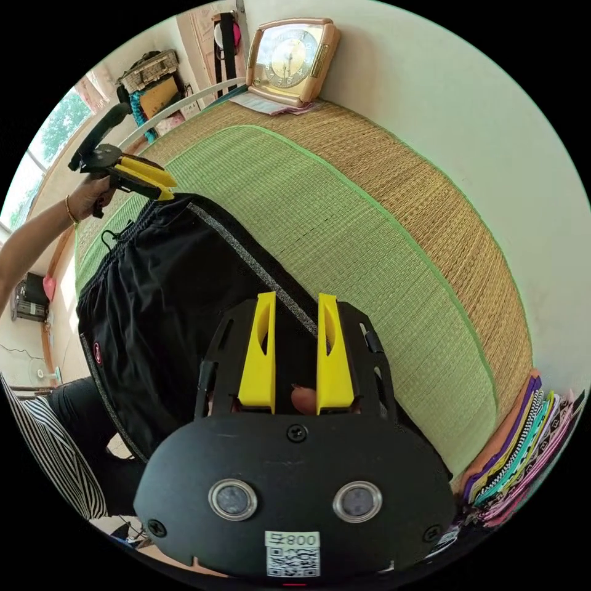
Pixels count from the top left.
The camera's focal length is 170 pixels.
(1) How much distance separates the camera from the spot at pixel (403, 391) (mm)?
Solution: 183 millimetres
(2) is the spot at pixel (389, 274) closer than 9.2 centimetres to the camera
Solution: nope
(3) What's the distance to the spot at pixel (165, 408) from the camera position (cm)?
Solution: 15.8 centimetres
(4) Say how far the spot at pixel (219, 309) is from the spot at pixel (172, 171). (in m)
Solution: 0.340 metres
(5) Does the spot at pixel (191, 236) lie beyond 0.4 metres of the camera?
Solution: nope
